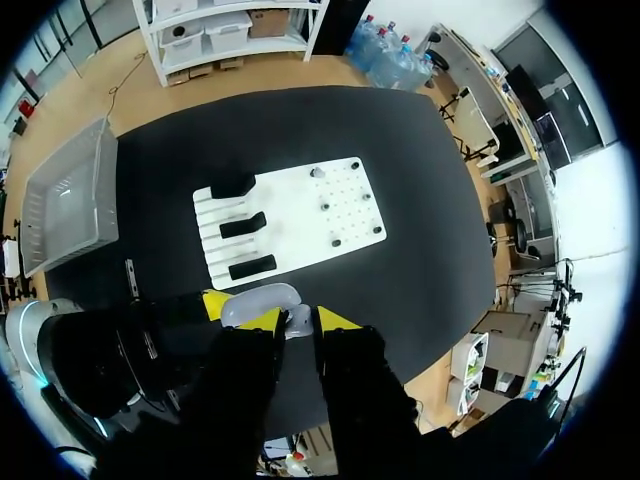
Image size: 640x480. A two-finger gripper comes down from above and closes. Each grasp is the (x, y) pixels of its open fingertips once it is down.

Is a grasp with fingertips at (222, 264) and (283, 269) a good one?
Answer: Yes

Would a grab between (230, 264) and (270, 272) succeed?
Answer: No

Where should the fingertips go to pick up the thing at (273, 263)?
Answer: [[248, 253], [256, 281]]

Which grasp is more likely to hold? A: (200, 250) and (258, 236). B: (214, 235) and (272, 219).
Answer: B

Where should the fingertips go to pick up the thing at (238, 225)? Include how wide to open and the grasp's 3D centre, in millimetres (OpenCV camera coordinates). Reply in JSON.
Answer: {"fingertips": [[239, 214], [247, 242]], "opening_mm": 42, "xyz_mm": [-92, -7, 296]}

